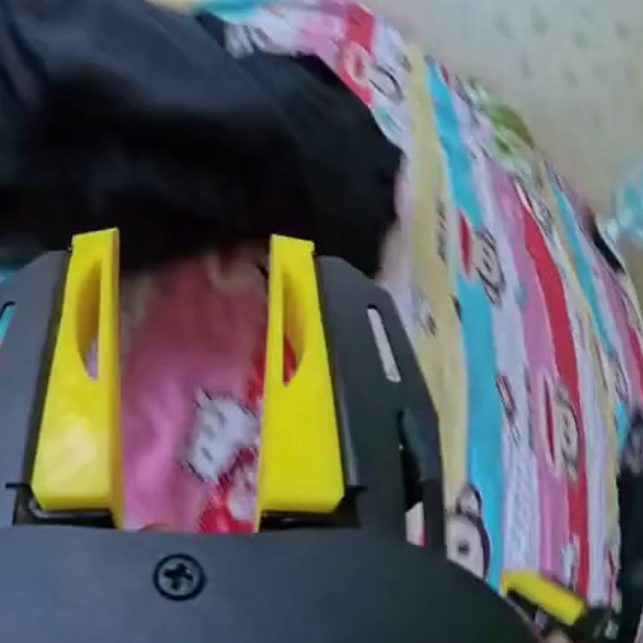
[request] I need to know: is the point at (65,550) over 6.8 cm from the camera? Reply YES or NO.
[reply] NO
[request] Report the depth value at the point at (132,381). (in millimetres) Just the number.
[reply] 314
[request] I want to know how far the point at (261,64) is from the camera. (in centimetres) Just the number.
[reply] 39.1
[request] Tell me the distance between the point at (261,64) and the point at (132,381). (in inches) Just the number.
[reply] 13.5
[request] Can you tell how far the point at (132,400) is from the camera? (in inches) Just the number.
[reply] 12.1
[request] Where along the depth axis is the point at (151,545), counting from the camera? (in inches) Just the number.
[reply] 2.0
